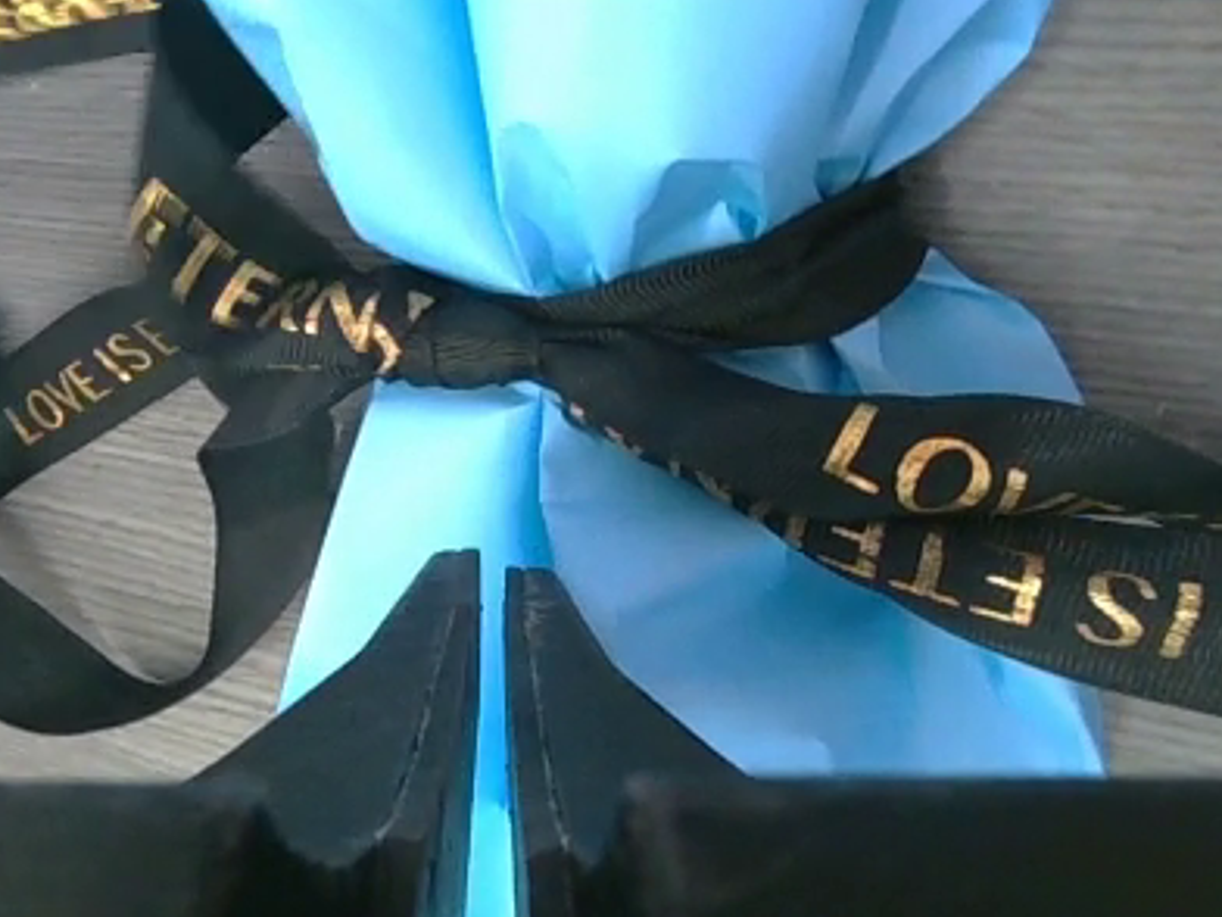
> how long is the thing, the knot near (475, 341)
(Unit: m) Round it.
0.02
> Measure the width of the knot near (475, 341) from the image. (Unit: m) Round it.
0.01
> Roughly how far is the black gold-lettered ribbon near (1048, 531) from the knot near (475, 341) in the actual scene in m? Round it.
0.07
